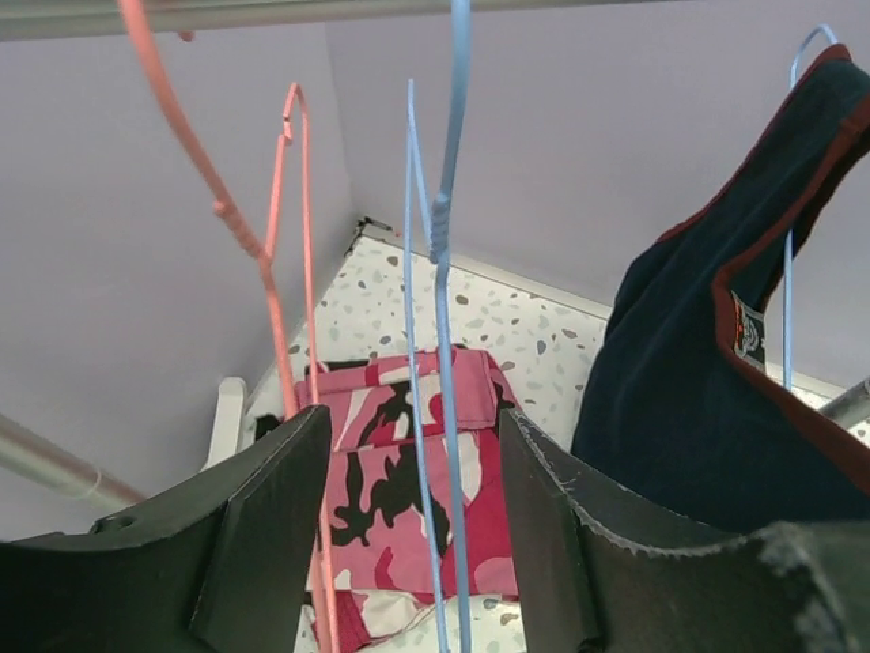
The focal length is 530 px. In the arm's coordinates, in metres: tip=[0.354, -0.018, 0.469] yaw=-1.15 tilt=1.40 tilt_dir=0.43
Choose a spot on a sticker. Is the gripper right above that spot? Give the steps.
Sticker: pixel (751, 320)
Where the gripper would land: (431, 587)
Error right in the image ≈ 0.200 m
Error up in the image ≈ 0.120 m
Image right, in the arm's axes = (cos(yaw), sin(yaw)) = (cos(-1.15), sin(-1.15)) = (0.408, -0.913)
Image up, in the arm's axes = (-sin(yaw), cos(yaw)) = (0.913, 0.408)
Move = error right × image right + error up × image up = 0.200 × (0.408, -0.913) + 0.120 × (0.913, 0.408) = (0.191, -0.134) m
Goal = tip + move = (0.354, -0.018) + (0.191, -0.134) = (0.545, -0.152) m
Distance to move = √(0.191² + (-0.134)²) = 0.233 m
Lined up (within 0.02 m)? 0.233 ≥ 0.02, so no
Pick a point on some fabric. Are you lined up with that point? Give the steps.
Fabric: pixel (684, 422)
Where the gripper would land: (431, 587)
Error right in the image ≈ 0.178 m
Error up in the image ≈ 0.082 m
Image right, in the arm's axes = (cos(yaw), sin(yaw)) = (cos(-1.15), sin(-1.15)) = (0.408, -0.913)
Image up, in the arm's axes = (-sin(yaw), cos(yaw)) = (0.913, 0.408)
Move = error right × image right + error up × image up = 0.178 × (0.408, -0.913) + 0.082 × (0.913, 0.408) = (0.147, -0.129) m
Goal = tip + move = (0.354, -0.018) + (0.147, -0.129) = (0.501, -0.147) m
Distance to move = √(0.147² + (-0.129)²) = 0.196 m
Lined up (within 0.02 m)? 0.196 ≥ 0.02, so no
